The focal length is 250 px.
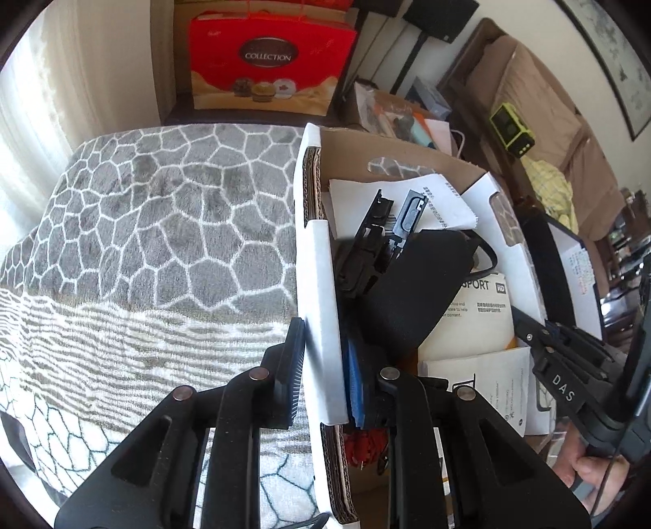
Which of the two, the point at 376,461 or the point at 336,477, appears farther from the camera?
the point at 376,461

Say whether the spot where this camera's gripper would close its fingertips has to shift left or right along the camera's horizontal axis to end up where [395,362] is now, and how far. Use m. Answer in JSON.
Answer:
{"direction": "right", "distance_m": 0.035}

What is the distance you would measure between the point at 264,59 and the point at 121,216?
42.8 cm

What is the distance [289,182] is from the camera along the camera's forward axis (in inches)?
7.91

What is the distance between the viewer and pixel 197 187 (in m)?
0.177

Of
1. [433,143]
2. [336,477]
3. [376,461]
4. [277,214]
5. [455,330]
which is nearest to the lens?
[336,477]

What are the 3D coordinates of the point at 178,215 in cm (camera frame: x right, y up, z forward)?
(-10.9, 3.5, 16.5)

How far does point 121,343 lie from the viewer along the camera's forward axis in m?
0.120

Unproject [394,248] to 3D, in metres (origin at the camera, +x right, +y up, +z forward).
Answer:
(0.040, 0.008, 0.136)

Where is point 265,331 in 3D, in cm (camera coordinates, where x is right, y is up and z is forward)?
(-3.6, -4.3, 15.1)

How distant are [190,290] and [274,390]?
0.350ft

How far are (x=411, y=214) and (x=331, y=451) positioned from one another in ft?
0.444

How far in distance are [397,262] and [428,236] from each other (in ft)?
0.085

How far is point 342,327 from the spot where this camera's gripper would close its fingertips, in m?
0.027

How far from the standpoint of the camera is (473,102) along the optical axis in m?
0.583

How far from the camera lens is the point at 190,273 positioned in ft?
0.500

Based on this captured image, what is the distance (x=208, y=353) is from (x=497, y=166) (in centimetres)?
68.3

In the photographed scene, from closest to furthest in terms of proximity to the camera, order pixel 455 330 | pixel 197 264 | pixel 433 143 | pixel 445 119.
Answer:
pixel 455 330, pixel 197 264, pixel 433 143, pixel 445 119

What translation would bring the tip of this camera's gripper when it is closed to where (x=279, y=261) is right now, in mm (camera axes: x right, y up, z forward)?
(-30, 35, 42)

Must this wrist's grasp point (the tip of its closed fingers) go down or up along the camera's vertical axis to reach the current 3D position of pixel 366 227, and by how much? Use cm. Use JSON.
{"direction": "up", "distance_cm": 5.5}

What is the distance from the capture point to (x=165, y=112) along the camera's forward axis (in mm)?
426

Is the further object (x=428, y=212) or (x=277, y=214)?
(x=277, y=214)

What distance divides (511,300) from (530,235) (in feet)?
0.819

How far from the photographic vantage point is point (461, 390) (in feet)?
0.213

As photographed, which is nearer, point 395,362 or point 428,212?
point 395,362

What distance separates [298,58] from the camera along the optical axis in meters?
0.381

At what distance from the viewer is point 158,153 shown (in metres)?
0.180
